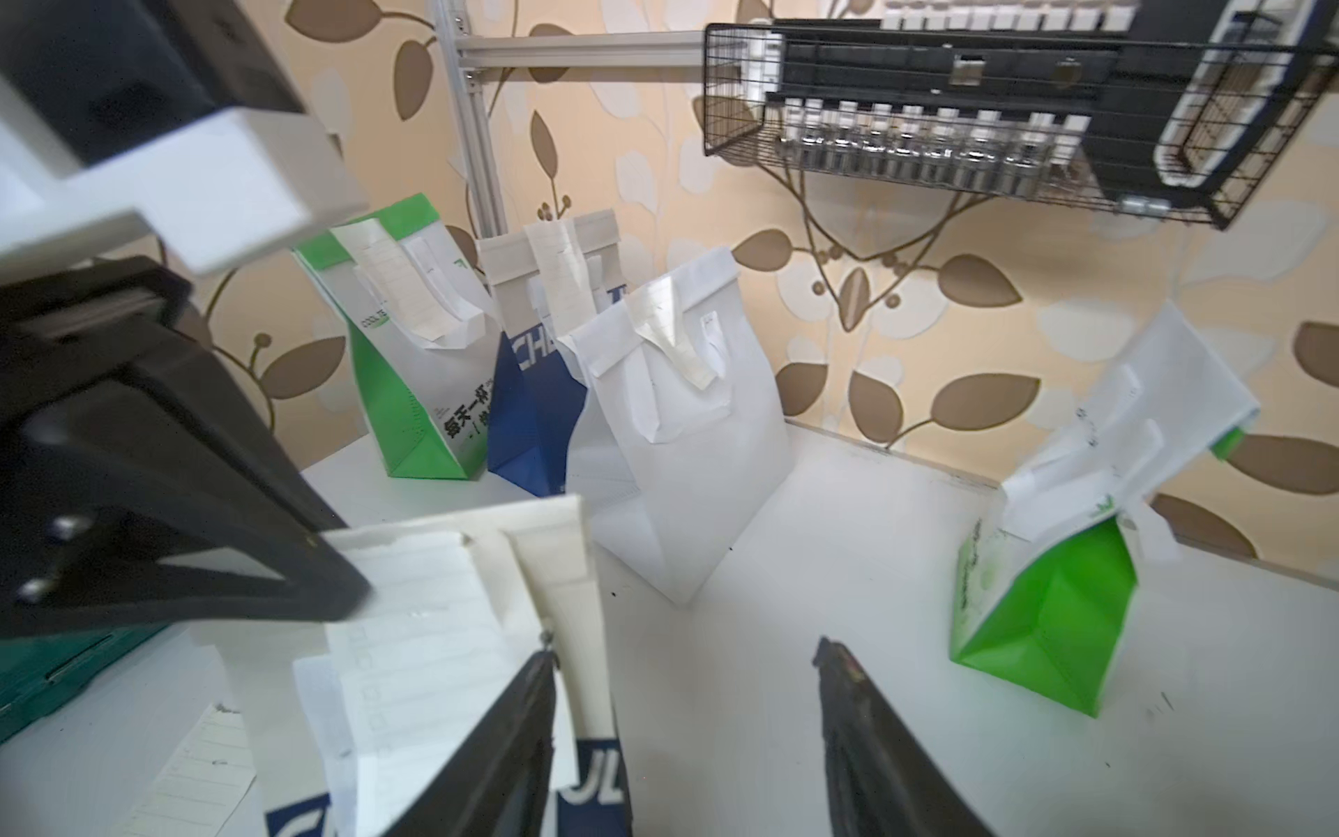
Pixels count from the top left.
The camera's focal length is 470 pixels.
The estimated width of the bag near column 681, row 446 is 241 millimeters.
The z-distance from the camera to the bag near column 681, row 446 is 433 millimeters.
